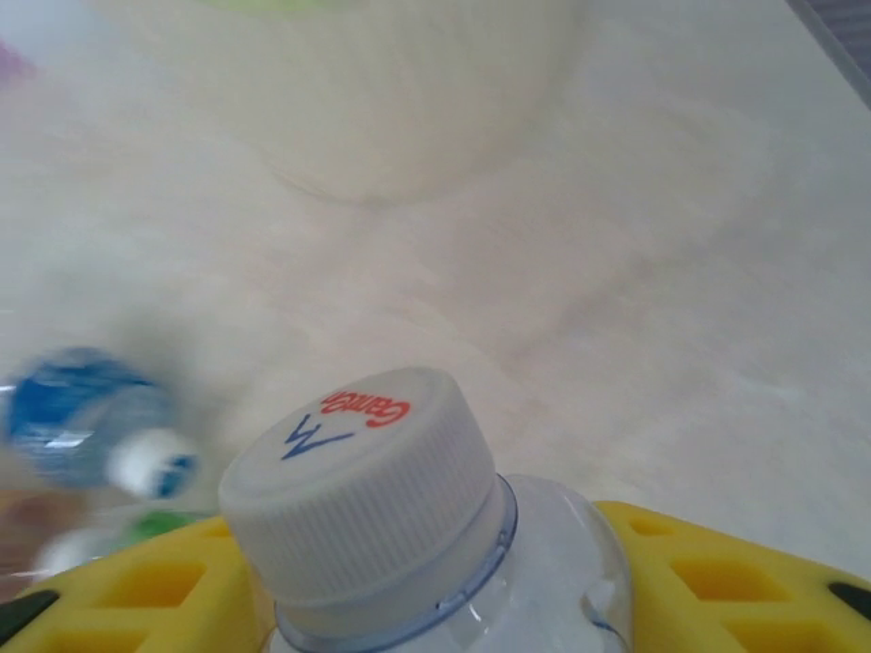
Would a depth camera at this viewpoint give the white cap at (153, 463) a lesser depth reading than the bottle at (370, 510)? no
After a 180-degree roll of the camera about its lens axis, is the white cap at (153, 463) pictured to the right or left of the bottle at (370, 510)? right
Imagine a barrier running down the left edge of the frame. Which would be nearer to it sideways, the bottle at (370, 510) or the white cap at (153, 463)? the white cap
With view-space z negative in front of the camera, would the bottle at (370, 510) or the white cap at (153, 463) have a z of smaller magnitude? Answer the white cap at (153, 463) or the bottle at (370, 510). the bottle
